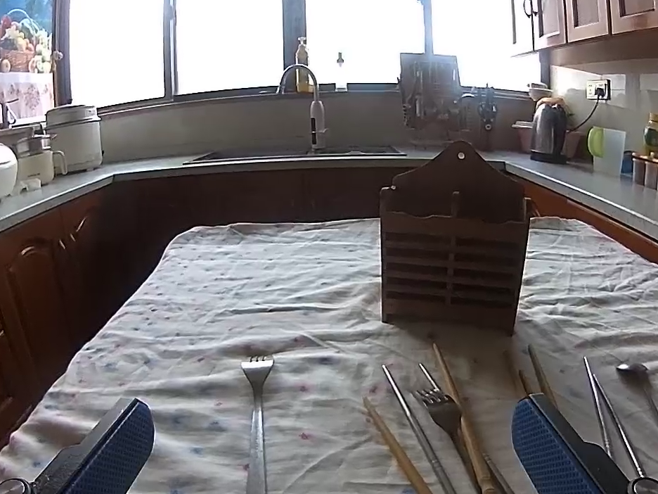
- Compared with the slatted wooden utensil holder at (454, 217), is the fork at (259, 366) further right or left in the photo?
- left
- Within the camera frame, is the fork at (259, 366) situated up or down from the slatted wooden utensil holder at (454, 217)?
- down
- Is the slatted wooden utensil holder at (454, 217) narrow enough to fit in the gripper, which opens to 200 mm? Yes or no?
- yes
